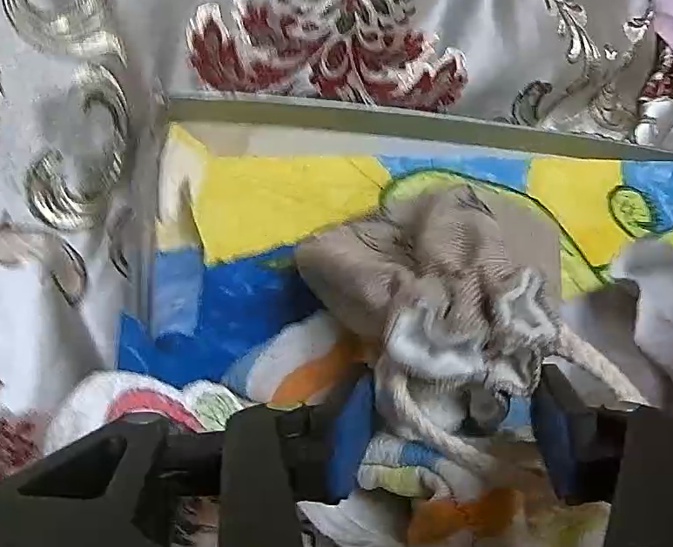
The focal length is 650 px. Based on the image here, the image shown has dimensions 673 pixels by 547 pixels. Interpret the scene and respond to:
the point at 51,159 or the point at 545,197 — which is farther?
the point at 545,197

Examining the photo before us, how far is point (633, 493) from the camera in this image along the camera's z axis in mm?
72

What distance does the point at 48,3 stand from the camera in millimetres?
245

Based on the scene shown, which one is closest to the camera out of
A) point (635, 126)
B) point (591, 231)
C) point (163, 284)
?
point (163, 284)

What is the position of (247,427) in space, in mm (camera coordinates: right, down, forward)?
(-14, 24, 100)

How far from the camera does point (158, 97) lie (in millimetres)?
277

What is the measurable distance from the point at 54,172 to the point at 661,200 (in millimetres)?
329

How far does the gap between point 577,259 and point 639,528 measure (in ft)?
0.848

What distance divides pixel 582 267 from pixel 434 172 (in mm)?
88

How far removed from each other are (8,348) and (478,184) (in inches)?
9.30

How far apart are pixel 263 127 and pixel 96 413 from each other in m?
0.196

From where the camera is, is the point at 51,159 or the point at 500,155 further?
the point at 500,155

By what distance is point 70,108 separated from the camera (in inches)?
9.85

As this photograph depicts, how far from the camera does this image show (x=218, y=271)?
249 mm

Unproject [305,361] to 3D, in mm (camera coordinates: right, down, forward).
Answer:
(-9, 24, 179)

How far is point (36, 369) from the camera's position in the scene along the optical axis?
180mm

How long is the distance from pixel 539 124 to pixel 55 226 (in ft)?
0.890

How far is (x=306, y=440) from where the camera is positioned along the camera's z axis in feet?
0.341

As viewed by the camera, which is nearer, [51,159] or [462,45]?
[51,159]

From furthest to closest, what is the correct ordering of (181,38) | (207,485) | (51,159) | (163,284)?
(181,38)
(51,159)
(163,284)
(207,485)

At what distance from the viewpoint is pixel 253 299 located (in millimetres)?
243

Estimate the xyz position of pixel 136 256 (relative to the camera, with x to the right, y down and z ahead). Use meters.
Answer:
(-0.069, -0.005, 0.218)

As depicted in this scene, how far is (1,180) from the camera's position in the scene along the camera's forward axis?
23.2 centimetres
